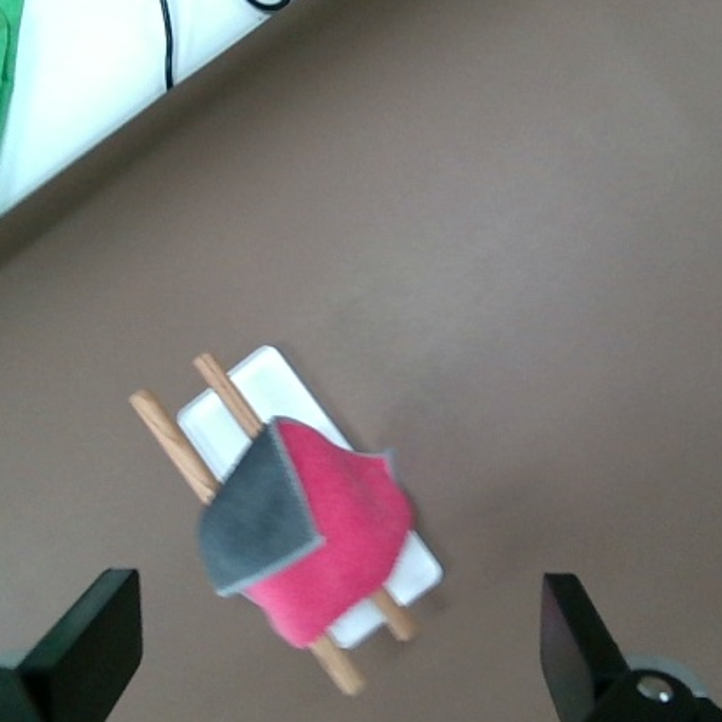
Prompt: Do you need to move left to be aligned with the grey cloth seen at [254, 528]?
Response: Yep

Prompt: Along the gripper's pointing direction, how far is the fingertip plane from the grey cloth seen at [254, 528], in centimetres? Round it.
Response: About 25 cm

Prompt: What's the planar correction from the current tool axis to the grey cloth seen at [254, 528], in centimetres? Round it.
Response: Left 7 cm / down 9 cm

